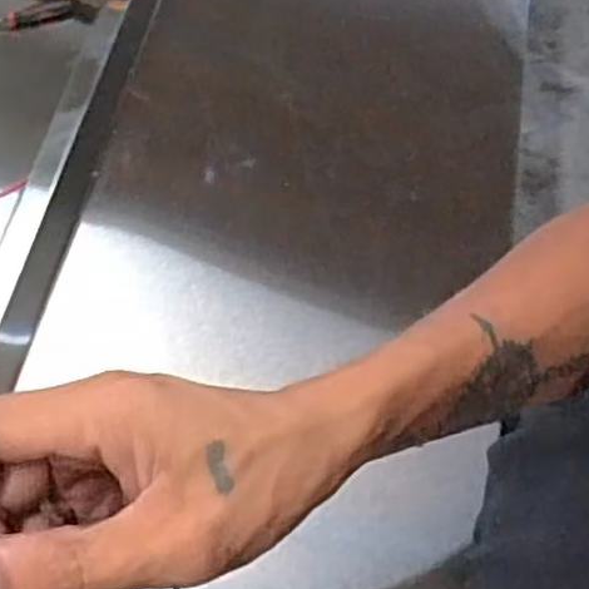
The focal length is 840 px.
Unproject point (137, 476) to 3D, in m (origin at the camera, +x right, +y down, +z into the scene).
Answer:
(-0.050, 0.057, 0.275)

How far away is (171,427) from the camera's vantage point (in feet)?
0.904

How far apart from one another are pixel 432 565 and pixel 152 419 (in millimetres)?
553

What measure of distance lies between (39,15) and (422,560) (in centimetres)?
55.4

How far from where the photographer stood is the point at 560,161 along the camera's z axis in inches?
68.03

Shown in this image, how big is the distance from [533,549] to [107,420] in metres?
0.291

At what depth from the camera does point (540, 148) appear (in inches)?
68.48

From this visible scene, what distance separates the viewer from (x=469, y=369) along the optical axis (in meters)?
0.359

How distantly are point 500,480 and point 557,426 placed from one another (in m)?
0.047

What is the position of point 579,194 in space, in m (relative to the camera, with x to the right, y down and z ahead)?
(0.571, -0.203, 1.710)

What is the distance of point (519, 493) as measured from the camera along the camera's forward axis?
477 mm

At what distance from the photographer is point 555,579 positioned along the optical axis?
46.5cm

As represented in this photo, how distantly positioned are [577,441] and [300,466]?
0.719 ft

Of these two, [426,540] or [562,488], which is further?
[426,540]

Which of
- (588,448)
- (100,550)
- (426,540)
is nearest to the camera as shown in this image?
(100,550)

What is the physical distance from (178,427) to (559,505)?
26.4 cm

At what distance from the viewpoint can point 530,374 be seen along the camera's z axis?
15.41 inches

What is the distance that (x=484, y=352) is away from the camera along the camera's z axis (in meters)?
0.364

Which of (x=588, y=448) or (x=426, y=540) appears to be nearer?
(x=588, y=448)

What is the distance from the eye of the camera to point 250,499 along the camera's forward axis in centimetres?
27.6

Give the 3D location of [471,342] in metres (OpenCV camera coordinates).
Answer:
(0.074, 0.019, 0.361)

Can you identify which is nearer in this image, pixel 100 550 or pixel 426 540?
pixel 100 550

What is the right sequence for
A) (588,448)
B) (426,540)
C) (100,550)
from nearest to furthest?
1. (100,550)
2. (588,448)
3. (426,540)
